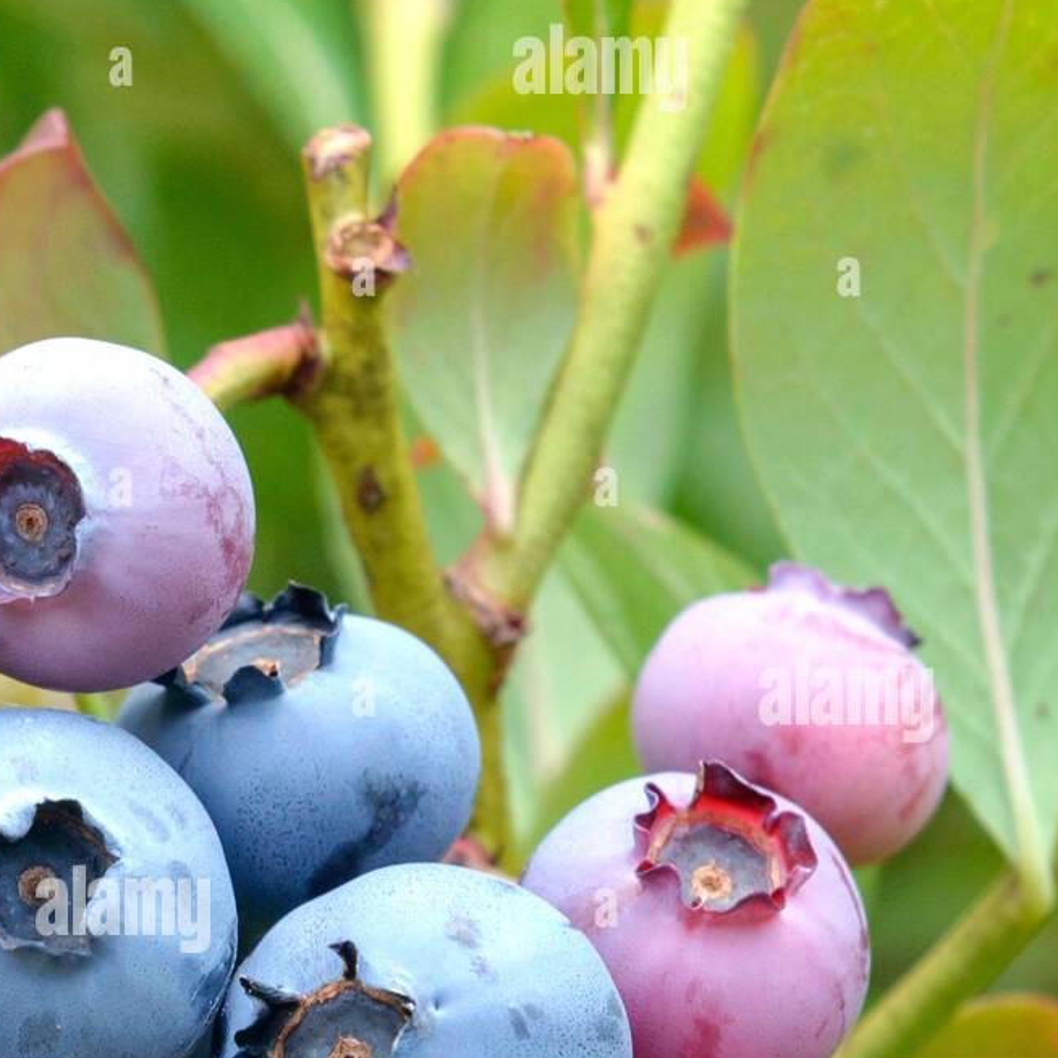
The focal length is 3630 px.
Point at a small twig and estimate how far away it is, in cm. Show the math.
Pixel: (380, 437)
Edges: (314, 141), (489, 848)
Span in pixels = sqrt((489 - 314)^2 + (848 - 141)^2) = 728 px
Real span: about 3.2 cm
Depth = focal length * real span / span in pixels = 3630 * 3.2 / 728 = 16.0 cm
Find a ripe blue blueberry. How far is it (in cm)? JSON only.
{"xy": [28, 914], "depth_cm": 13.3}
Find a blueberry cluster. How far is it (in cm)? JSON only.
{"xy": [230, 1002], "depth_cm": 13.9}
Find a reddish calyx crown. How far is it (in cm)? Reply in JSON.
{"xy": [725, 845], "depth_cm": 14.5}
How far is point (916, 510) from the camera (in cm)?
18.2
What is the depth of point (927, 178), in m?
0.174
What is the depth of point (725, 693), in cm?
15.9
